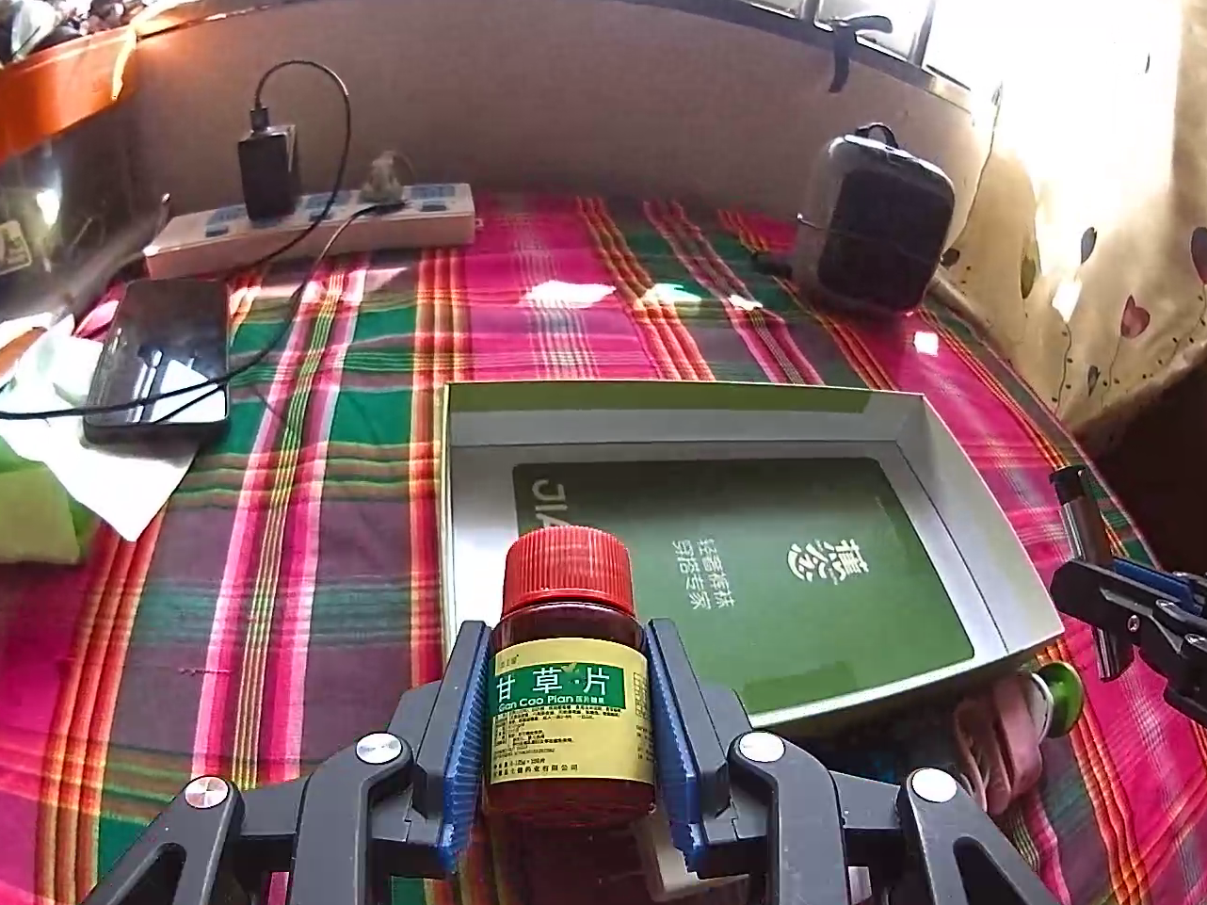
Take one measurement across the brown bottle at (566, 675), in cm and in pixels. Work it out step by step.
Actual size ≈ 2.7 cm
Edges: (492, 675), (647, 675)
Size in the image = 647 - 492 = 155 px
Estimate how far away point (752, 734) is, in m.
0.079
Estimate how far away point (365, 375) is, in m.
0.274
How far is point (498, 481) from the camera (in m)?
0.237
